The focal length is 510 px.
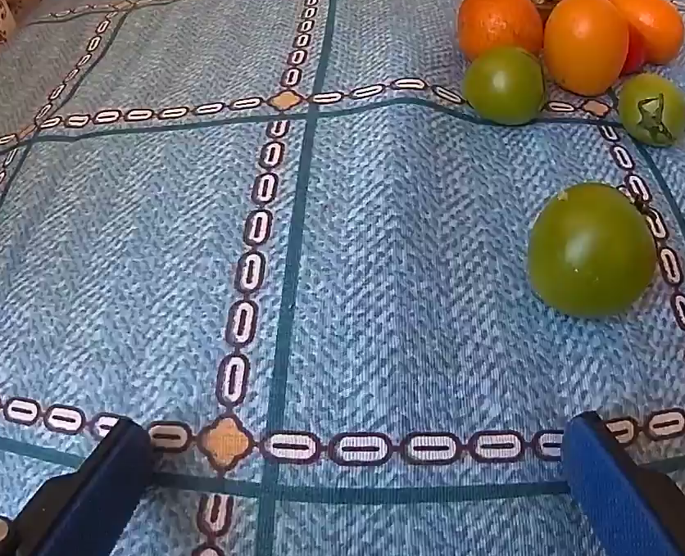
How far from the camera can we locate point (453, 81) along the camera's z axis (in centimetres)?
18.7

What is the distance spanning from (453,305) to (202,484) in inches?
3.03

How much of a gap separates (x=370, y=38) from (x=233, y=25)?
0.078 m

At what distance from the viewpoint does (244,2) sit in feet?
0.827

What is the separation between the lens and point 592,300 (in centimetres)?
11.2

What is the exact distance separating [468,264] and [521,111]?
0.068 m

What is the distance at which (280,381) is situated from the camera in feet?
0.392

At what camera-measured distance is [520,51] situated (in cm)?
15.8

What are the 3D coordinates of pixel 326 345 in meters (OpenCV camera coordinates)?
(-0.004, 0.017, 0.124)

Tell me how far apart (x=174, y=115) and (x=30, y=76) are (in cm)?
12.8

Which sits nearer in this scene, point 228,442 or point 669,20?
point 228,442

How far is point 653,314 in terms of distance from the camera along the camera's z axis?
123 millimetres

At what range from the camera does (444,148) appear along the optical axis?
0.163 metres

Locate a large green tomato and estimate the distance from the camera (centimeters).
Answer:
(592, 249), 10.7 centimeters

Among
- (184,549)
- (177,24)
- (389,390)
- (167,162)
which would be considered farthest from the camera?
(177,24)

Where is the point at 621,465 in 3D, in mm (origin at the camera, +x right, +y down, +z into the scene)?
(52, 35, 79)

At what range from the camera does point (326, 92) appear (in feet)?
0.611
